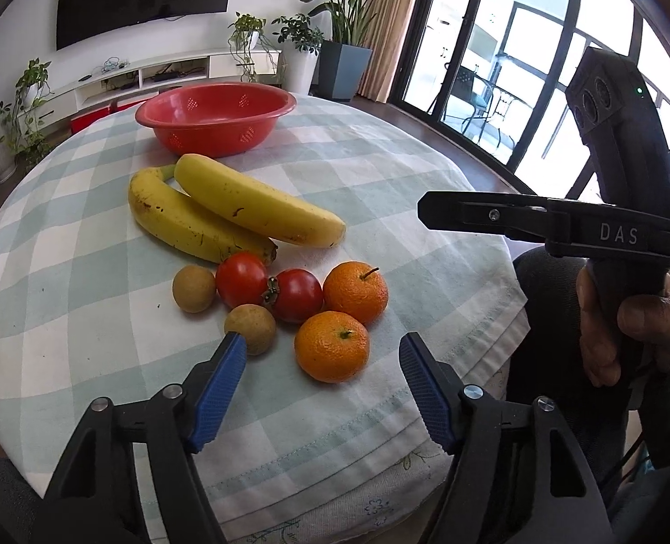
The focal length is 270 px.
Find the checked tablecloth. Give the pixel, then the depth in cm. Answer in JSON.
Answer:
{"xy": [88, 258], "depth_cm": 14.9}

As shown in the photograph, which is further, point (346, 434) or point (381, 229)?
point (381, 229)

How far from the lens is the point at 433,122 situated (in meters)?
2.200

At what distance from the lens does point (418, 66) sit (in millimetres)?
2168

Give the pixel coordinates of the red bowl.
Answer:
[216,117]

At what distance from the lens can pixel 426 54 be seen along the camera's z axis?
2.029 m

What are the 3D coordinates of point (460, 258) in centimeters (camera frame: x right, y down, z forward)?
(11.6, -1.2, 23.3)

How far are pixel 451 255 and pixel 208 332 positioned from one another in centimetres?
20.8

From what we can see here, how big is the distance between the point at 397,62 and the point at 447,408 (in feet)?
9.823

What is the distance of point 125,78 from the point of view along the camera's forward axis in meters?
1.199

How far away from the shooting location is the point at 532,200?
0.092 metres

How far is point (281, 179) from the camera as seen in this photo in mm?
257

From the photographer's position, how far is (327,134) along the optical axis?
1.174 feet

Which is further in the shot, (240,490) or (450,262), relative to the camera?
(450,262)

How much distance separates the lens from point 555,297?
169 mm

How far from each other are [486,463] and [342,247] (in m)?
0.182

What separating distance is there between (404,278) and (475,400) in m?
0.139

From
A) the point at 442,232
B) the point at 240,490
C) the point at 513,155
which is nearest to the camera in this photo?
the point at 240,490

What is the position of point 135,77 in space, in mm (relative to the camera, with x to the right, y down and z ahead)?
(-1501, -1493, 1240)
